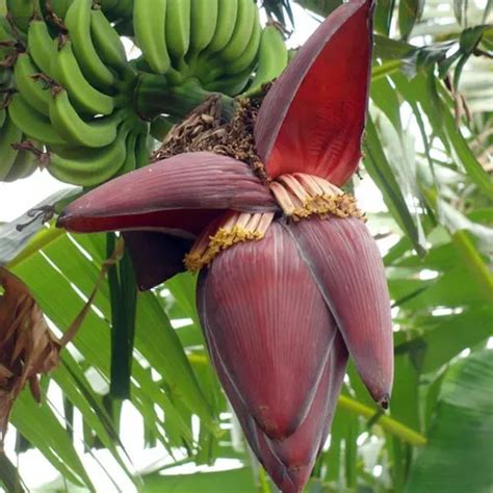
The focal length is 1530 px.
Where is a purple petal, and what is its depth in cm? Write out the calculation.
Position in the image: (171, 196)
Endpoints: (60, 216), (260, 181)
Size in pixels = sqrt((260 - 60)^2 + (216 - 181)^2) = 203 px
Actual size ≈ 20.3 cm
Distance = focal length * actual size / size in pixels = 1530 * 20.3 / 203 = 153.0 cm
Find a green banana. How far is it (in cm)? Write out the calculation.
Position in the image: (89, 162)
Endpoints: (52, 175), (126, 151)
Size in pixels = sqrt((126 - 52)^2 + (175 - 151)^2) = 78 px
Actual size ≈ 9.7 cm
Distance = focal length * actual size / size in pixels = 1530 * 9.7 / 78 = 190.3 cm
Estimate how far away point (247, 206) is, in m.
1.564
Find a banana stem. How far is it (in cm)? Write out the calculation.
Position in the image: (173, 98)
Endpoints: (134, 94), (235, 103)
Size in pixels = sqrt((235 - 134)^2 + (103 - 94)^2) = 101 px
Actual size ≈ 12.4 cm
Distance = focal length * actual size / size in pixels = 1530 * 12.4 / 101 = 187.8 cm
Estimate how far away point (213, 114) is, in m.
1.726
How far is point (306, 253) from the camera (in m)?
1.526
